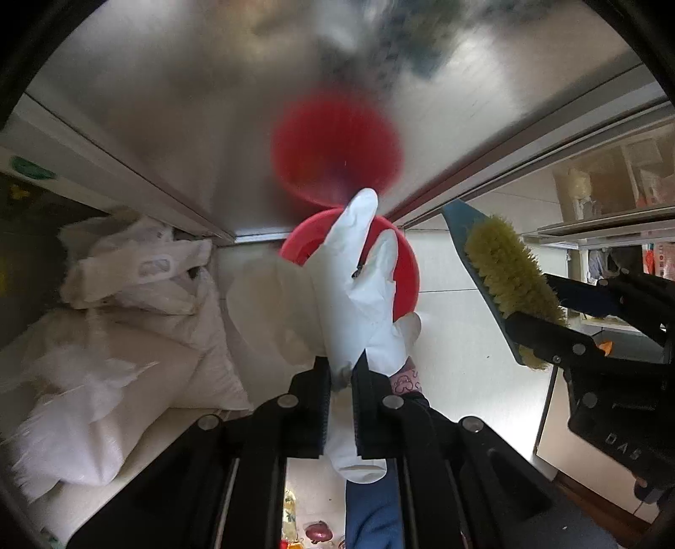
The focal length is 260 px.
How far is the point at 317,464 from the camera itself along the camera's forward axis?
0.634 m

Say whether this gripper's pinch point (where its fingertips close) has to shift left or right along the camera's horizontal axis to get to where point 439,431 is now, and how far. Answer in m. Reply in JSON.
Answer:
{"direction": "right", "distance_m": 0.031}

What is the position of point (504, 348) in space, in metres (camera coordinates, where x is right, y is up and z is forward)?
(0.528, -0.209, 0.694)

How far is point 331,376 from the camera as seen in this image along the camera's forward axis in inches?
4.19

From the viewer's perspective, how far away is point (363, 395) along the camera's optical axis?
0.287 feet

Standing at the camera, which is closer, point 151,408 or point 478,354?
point 151,408

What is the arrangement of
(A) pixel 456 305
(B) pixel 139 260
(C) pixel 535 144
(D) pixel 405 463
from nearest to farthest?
(D) pixel 405 463 → (C) pixel 535 144 → (B) pixel 139 260 → (A) pixel 456 305

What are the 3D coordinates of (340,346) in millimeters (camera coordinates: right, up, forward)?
(0, -28, 112)

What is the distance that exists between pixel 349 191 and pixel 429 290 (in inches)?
16.84

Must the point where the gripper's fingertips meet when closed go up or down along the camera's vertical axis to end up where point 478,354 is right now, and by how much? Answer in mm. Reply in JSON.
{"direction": "down", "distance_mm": 178}

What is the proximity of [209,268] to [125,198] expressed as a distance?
0.329 metres

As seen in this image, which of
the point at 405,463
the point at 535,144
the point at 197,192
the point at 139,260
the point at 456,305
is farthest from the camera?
the point at 456,305

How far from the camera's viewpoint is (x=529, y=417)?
0.727 metres

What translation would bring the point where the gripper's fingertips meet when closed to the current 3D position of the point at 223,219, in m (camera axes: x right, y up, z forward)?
(-0.178, 0.132, 0.230)

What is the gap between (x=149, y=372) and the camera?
275mm

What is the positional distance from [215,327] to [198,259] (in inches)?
5.33

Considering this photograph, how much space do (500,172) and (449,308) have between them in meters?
0.498

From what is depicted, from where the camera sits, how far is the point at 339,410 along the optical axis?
0.366 feet

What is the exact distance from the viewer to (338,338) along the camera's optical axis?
113 millimetres

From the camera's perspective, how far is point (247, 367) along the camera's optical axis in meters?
0.570

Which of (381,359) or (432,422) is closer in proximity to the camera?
(432,422)

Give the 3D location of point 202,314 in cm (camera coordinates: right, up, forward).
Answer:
(-26.8, -6.1, 45.2)

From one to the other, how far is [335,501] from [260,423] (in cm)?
90.7

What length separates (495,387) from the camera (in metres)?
0.692

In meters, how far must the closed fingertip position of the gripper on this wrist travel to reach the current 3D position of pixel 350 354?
0.020

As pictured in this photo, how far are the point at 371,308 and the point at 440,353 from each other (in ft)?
2.002
